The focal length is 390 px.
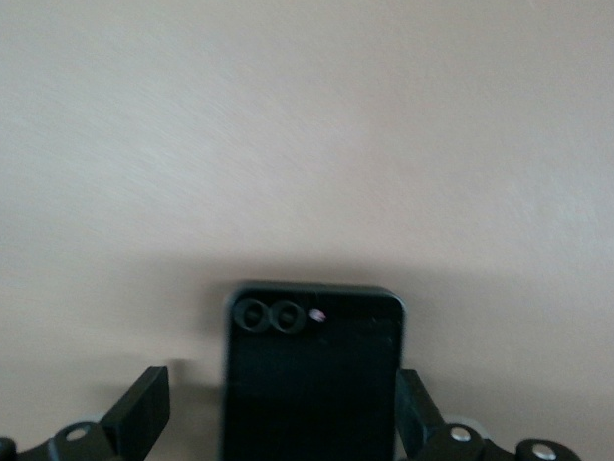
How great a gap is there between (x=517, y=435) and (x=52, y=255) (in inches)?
8.75

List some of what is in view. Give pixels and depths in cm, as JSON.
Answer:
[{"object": "small dark grey flip phone", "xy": [314, 371], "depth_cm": 14.6}]

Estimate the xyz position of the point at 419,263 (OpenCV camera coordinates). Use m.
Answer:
(0.050, 0.015, 0.171)

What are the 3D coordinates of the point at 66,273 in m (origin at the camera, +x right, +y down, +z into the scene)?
(-0.098, 0.018, 0.157)

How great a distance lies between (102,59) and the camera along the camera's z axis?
6.08 inches

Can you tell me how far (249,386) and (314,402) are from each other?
26mm

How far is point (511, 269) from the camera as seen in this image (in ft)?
0.578

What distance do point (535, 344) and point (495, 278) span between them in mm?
38

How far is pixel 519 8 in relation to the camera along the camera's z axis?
0.171 m

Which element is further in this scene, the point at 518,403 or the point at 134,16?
the point at 518,403

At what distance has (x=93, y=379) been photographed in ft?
0.523

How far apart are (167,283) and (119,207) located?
0.037 metres

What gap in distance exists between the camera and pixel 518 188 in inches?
6.88

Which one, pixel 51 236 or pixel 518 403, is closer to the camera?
pixel 51 236

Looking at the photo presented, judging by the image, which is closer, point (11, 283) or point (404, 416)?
point (404, 416)

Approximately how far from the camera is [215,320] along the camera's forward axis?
0.533 ft

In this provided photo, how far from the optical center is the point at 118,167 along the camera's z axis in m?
0.157

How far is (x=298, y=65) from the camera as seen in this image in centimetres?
16.2
